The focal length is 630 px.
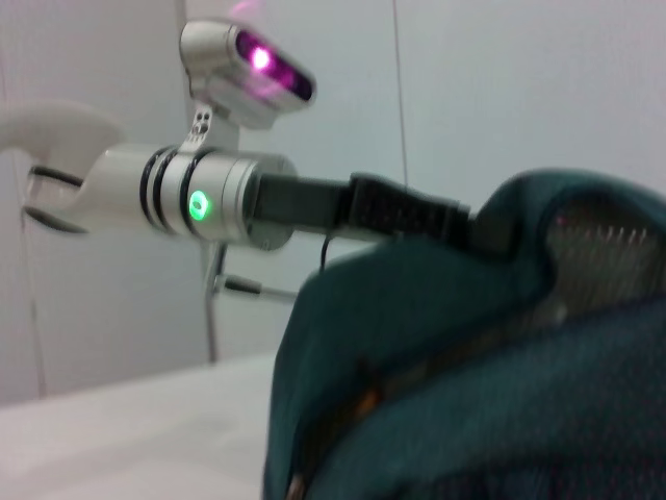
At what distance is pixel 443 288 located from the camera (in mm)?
198

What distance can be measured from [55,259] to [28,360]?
194mm

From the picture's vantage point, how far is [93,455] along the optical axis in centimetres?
57.4

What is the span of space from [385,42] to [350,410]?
59.4 cm

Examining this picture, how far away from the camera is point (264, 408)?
0.66 meters

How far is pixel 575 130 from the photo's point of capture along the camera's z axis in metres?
0.52

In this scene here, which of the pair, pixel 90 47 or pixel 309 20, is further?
pixel 90 47

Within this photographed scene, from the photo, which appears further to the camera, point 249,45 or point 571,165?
point 571,165

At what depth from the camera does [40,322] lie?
1173 mm

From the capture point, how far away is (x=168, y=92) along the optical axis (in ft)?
4.04

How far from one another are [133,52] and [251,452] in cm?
90.4

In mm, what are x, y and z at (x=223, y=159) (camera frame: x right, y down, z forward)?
(-57, -45, 310)

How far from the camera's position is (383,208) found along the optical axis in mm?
254

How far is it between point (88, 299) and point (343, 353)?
1.13 metres

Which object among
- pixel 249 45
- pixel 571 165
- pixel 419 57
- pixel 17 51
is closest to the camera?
pixel 249 45

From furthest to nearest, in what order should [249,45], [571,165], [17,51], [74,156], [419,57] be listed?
[17,51]
[419,57]
[571,165]
[74,156]
[249,45]

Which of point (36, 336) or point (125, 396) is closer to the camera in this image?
point (125, 396)

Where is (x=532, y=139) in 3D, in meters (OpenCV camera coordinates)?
(0.169, -0.100, 0.558)

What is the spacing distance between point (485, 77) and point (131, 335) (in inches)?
35.88

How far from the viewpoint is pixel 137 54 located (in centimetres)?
120.3

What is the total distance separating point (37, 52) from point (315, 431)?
1162mm

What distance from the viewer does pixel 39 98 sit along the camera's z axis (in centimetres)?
113.9

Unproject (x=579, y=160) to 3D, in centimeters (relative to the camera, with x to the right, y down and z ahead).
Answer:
(19.7, -7.5, 52.4)
